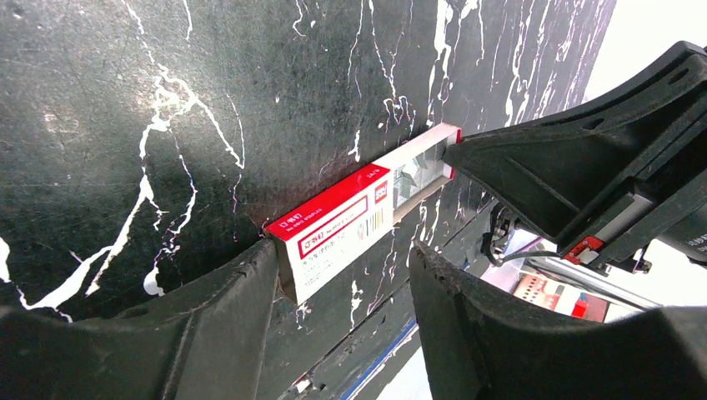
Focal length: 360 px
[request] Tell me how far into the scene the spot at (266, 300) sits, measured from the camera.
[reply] It's 13.2 cm away.
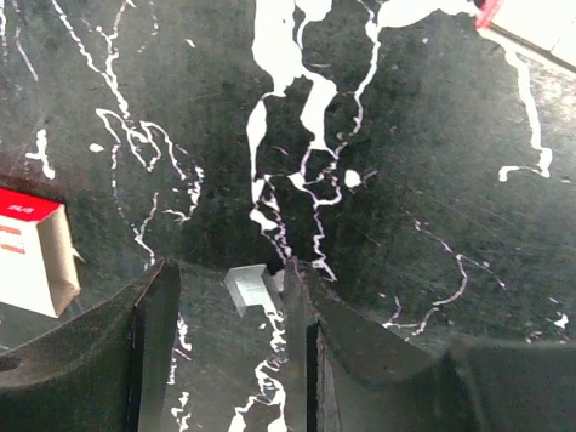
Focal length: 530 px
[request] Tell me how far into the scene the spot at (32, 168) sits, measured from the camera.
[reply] It's 15.6 cm away.
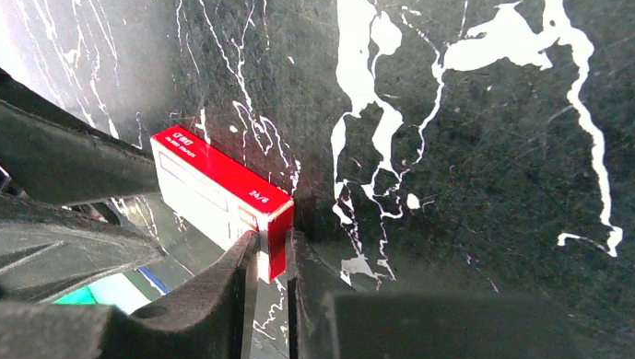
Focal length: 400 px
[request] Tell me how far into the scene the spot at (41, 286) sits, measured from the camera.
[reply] It's 15.6 cm away.
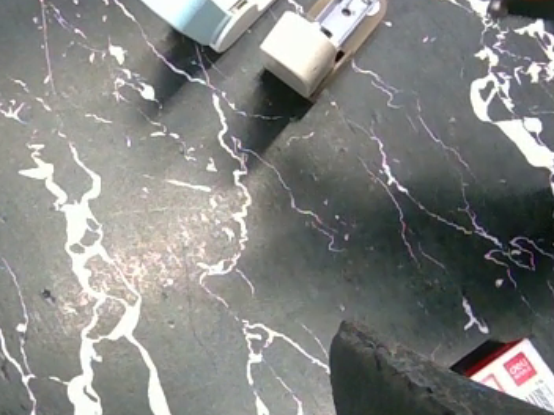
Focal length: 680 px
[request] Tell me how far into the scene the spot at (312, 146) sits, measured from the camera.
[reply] It's 30.0 cm away.
